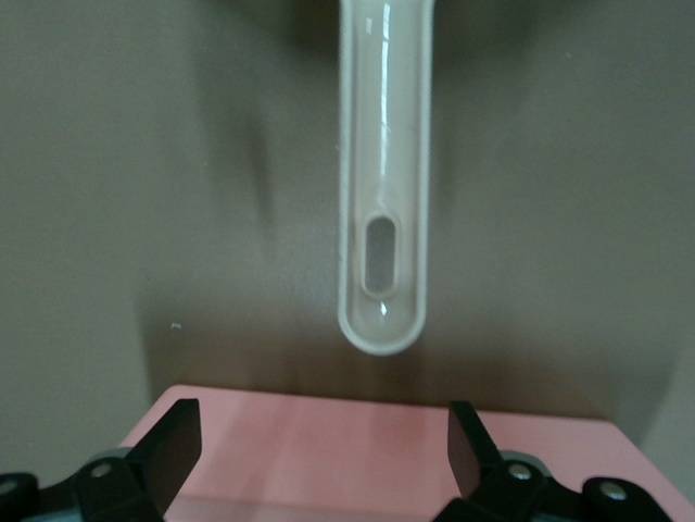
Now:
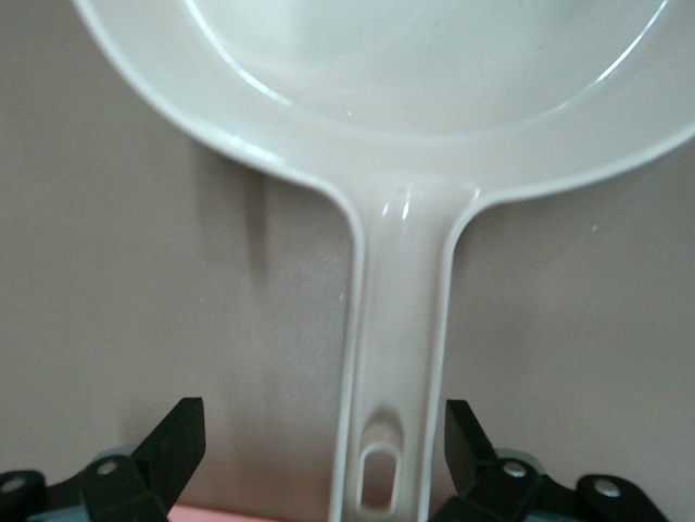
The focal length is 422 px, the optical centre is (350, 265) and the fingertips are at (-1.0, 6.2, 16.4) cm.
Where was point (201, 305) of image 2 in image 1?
[204, 170]
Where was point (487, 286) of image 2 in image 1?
[470, 124]
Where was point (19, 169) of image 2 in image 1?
[22, 37]
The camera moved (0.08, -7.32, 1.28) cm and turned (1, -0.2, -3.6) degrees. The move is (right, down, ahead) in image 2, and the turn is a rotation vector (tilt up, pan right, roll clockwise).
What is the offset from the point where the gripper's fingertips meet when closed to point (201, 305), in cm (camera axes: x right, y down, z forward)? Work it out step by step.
Same point in image 1: (204, 170)
Lens distortion: small
Corrected for the turn = (204, 170) rotated by (-1, 0.2, 3.6) degrees = (212, 169)
Shift in y = 169 - 305 = -136 px
Pixels from centre = 169 - 265 = -96 px
Depth = (focal length * move down - pixels from centre * move ahead) / shift = (422 * (-7.32) - (-96) * 1.28) / (-136) = (-3089.04 - (-122.88)) / (-136) = -2966.16 / (-136) = 21.8 cm
Right of the camera = (x - centre x) * depth / focal length = (201 - 350) * 21.8 / 422 = -7.7 cm
Down from the camera = (y - centre y) * depth / focal length = (305 - 265) * 21.8 / 422 = 2.1 cm
From the fingertips = (right, down, depth) - fingertips = (-7.7, 2.1, 21.8) - (-1.0, 6.2, 16.4) = (-6.7, -4.1, 5.4) cm
Would the fingertips close on that exact spot? no
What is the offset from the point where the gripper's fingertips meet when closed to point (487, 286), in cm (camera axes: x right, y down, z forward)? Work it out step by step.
Same point in image 1: (470, 124)
Lens distortion: small
Corrected for the turn = (470, 124) rotated by (-1, 0.2, 3.6) degrees = (479, 140)
Shift in y = 140 - 286 = -146 px
Pixels from centre = 140 - 265 = -125 px
Depth = (focal length * move down - pixels from centre * move ahead) / shift = (422 * (-7.32) - (-125) * 1.28) / (-146) = (-3089.04 - (-160)) / (-146) = -2929.04 / (-146) = 20.1 cm
Right of the camera = (x - centre x) * depth / focal length = (487 - 350) * 20.1 / 422 = 6.5 cm
Down from the camera = (y - centre y) * depth / focal length = (286 - 265) * 20.1 / 422 = 1.0 cm
From the fingertips = (right, down, depth) - fingertips = (6.5, 1.0, 20.1) - (-1.0, 6.2, 16.4) = (7.5, -5.2, 3.7) cm
Would the fingertips close on that exact spot? no
